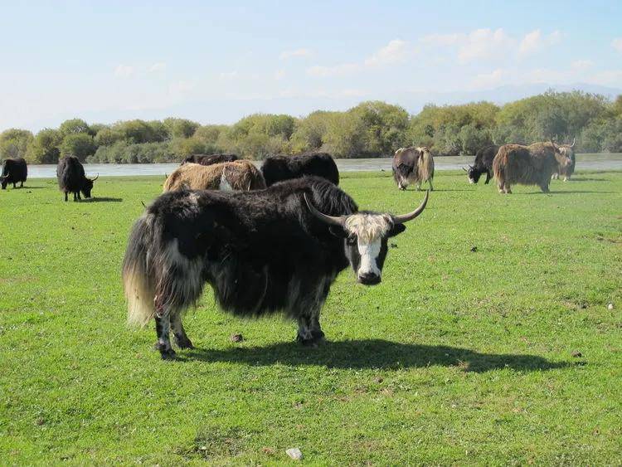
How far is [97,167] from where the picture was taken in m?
62.5

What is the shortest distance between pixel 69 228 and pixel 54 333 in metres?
9.45

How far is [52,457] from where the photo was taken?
4.86 meters

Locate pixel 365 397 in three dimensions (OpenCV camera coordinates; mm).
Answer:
(471, 1424, 5941)

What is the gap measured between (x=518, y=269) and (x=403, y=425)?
6.10 meters

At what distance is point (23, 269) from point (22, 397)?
620 cm

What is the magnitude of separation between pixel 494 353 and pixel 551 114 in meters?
55.8

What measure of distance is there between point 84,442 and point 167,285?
2064 millimetres

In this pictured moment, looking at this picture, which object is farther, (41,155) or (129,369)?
(41,155)

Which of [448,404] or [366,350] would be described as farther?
[366,350]

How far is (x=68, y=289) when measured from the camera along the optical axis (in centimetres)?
1013

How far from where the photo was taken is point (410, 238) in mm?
13984

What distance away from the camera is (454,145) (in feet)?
217

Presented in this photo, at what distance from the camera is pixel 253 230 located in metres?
7.16

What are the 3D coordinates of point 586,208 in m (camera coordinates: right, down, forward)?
(7.47, -0.67, 18.56)

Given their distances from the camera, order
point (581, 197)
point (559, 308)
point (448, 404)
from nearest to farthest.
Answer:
point (448, 404)
point (559, 308)
point (581, 197)

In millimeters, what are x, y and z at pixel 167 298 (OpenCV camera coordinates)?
(-1452, 653, 6910)

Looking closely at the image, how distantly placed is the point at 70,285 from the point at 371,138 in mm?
62261

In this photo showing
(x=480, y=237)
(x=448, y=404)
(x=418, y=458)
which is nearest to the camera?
(x=418, y=458)

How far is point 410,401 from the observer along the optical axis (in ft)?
19.1

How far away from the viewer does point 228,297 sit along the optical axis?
7.23m

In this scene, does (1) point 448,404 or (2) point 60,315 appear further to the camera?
(2) point 60,315

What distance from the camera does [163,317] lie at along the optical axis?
23.0 feet
